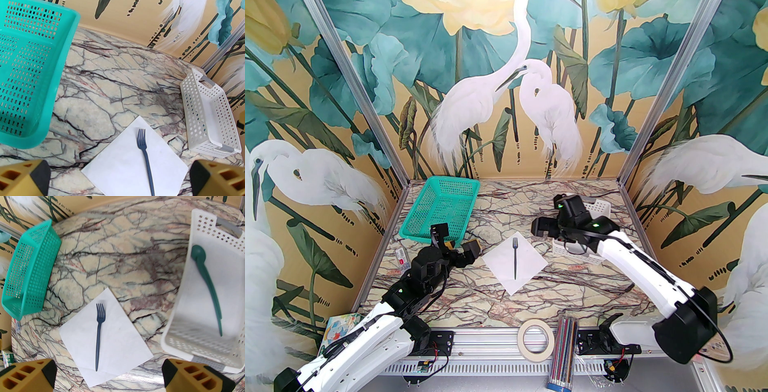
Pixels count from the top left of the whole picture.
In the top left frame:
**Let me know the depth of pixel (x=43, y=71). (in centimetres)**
About 33.6 centimeters.

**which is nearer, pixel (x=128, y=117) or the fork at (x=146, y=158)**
The closer one is the fork at (x=146, y=158).

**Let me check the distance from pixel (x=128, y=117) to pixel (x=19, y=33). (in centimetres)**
I'd say 36.8 centimeters.

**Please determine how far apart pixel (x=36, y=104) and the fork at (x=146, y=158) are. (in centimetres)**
I'd say 24.7 centimeters.

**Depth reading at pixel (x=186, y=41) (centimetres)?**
Approximately 69.2 centimeters.

